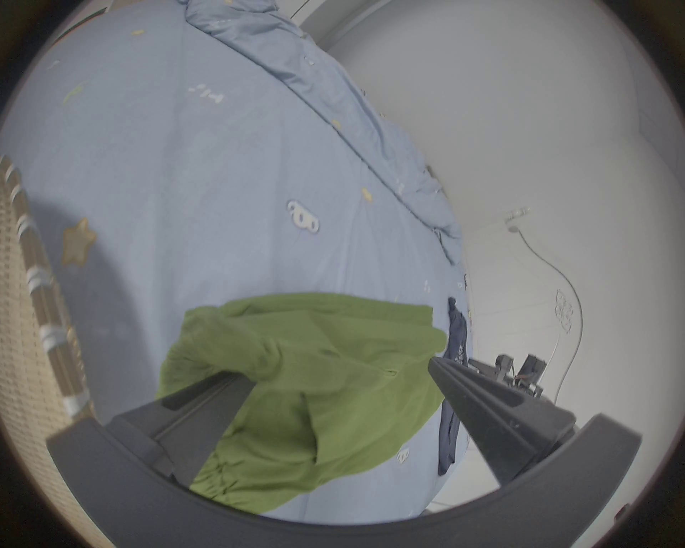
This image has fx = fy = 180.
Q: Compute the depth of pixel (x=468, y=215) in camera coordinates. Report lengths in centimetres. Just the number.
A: 127.0
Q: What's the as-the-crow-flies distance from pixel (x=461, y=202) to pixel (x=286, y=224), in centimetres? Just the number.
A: 170.6
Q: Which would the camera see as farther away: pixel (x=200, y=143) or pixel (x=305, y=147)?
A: pixel (x=305, y=147)
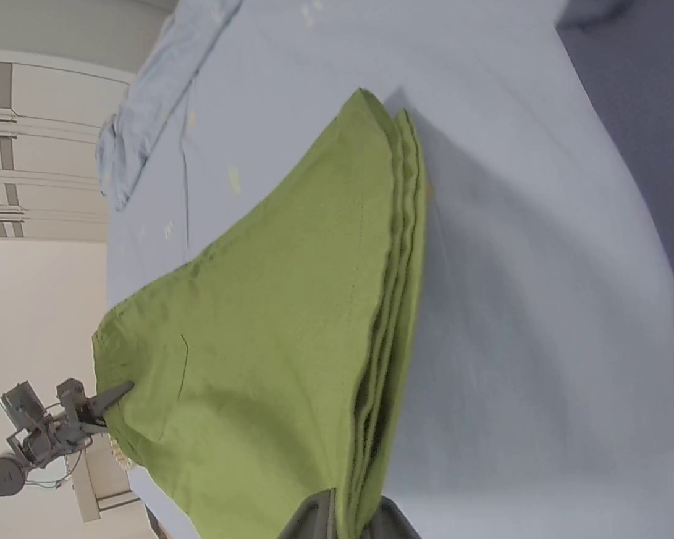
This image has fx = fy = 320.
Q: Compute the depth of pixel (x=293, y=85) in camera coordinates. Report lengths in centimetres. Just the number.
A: 28.7
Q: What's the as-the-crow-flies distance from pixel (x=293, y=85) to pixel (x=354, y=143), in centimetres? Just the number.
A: 14.3
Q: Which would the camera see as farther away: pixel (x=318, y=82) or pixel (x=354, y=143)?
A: pixel (x=318, y=82)
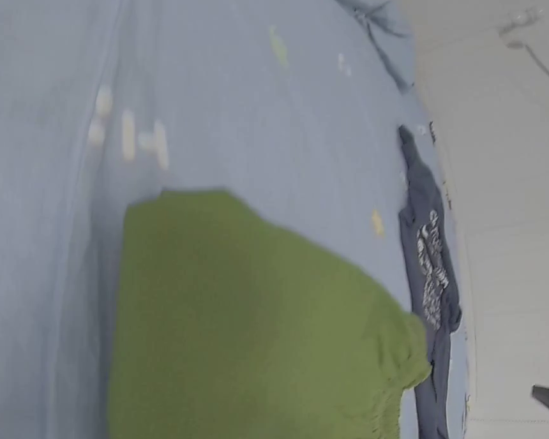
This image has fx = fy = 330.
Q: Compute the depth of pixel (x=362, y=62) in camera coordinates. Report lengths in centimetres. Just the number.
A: 62.3
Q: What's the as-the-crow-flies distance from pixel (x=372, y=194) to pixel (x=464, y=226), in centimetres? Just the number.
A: 70.8
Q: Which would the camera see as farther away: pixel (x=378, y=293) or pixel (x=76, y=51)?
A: pixel (x=378, y=293)
